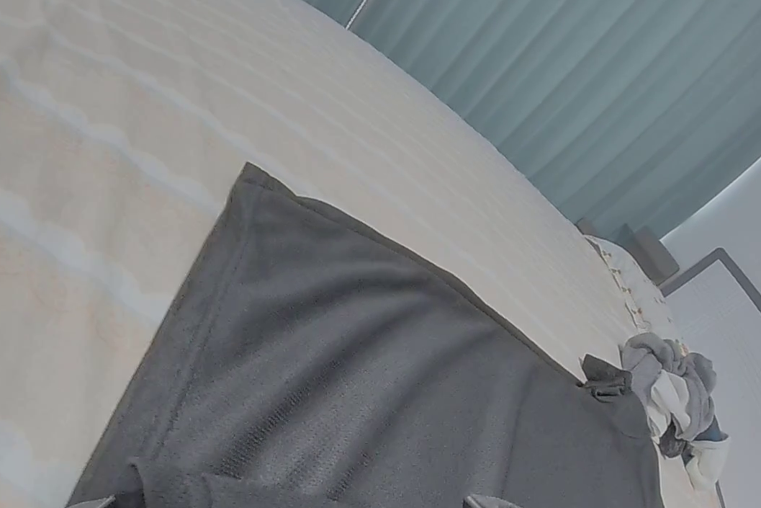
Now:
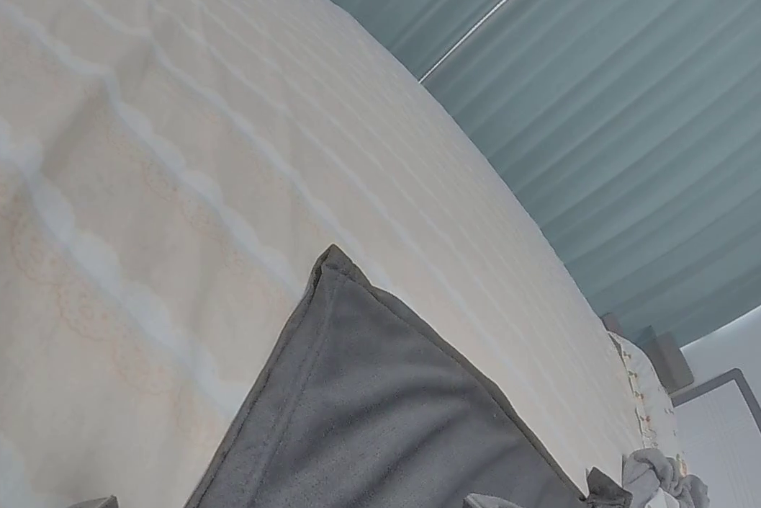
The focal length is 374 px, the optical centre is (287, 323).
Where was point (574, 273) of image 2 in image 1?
[539, 185]
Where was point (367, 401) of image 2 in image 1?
[304, 297]
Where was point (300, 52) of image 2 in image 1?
[205, 13]
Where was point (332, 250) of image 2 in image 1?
[247, 167]
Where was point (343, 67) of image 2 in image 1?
[253, 20]
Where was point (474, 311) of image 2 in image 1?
[423, 216]
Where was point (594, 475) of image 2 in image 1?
[588, 361]
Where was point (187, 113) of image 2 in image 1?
[88, 79]
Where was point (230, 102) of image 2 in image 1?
[131, 64]
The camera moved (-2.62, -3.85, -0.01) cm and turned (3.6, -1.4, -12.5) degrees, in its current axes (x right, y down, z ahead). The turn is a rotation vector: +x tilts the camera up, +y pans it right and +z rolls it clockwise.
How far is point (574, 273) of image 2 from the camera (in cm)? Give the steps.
Match in image 1: (539, 185)
Lens distortion: too large to triangulate
Estimated depth ≈ 138.4 cm
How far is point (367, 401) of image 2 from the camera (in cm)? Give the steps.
Match in image 1: (304, 297)
Lens distortion: small
Corrected for the turn = (304, 297) rotated by (-3.6, 1.4, 12.5) degrees = (316, 326)
Parallax in y = 326 - 401 = -75 px
Pixels from centre = 326 - 323 = 3 px
Depth = (focal length × move down - pixels from centre × move ahead) / parallax = (374 × (-3.85) - 3 × (-0.01)) / (-75) = (-1439.9 - (-0.03)) / (-75) = -1439.87 / (-75) = 19.2 cm
